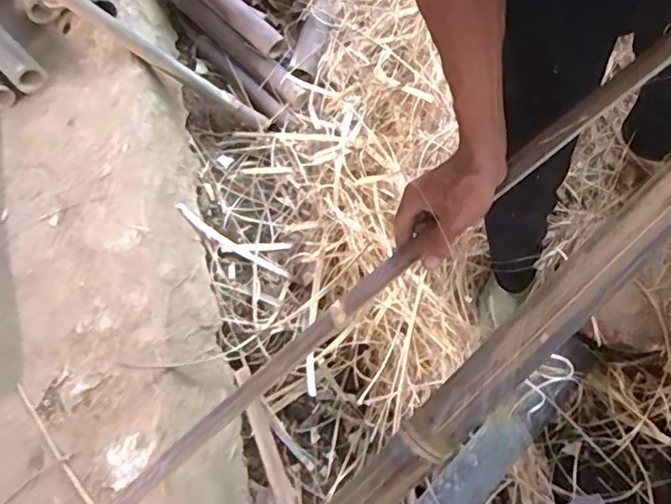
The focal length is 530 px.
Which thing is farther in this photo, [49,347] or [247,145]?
[247,145]

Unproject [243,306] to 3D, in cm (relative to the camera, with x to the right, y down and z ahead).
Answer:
(-20.4, 11.7, 129.6)

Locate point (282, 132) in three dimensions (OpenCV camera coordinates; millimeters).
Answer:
(-137, -320, 1412)

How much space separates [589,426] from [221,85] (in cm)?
126.0

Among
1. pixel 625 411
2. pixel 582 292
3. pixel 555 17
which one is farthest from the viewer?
pixel 625 411

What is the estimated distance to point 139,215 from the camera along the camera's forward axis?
1.21m

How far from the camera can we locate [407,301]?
93.5cm

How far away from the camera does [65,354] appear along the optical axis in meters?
1.16

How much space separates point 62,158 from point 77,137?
0.204 feet

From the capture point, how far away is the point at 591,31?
1.904 feet

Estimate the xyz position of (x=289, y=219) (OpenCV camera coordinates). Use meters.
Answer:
(-0.109, -0.087, 1.348)

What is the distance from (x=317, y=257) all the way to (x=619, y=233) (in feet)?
2.69

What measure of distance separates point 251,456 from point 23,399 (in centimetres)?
44.5

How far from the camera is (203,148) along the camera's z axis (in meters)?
1.49

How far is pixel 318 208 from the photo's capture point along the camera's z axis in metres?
1.26

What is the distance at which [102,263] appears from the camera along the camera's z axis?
47.02 inches

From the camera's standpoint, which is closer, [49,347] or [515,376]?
[515,376]

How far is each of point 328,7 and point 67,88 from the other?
0.70 meters

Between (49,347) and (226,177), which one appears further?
(226,177)

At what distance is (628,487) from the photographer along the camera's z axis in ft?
3.21

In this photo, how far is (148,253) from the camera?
1.19m

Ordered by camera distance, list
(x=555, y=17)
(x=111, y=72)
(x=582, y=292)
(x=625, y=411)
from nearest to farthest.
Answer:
(x=582, y=292)
(x=555, y=17)
(x=625, y=411)
(x=111, y=72)

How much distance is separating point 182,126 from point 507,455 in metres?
1.10
